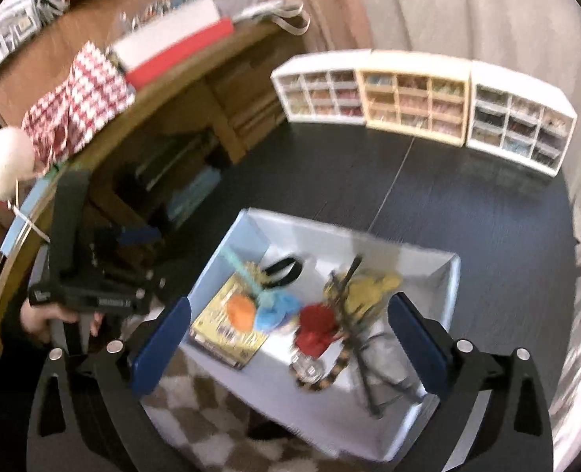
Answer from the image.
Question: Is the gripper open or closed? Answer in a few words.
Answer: It is open.

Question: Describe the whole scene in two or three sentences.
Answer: A pale open bin holding a jumble of small, colourful items sits in front of a dark tabletop. White organisers with rows of small clear drawers stand along the back of the table, and a wooden bench or table is on the left. Dark gripper parts show at the edges, along with a hand on the left.

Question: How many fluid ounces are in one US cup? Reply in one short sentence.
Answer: One US cup is 8 US fluid ounces.

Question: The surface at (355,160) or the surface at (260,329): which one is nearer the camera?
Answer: surface at (260,329)

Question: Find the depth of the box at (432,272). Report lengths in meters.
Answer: 0.183

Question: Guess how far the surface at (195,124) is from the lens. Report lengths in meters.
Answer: 0.483

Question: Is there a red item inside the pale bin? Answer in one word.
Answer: Yes

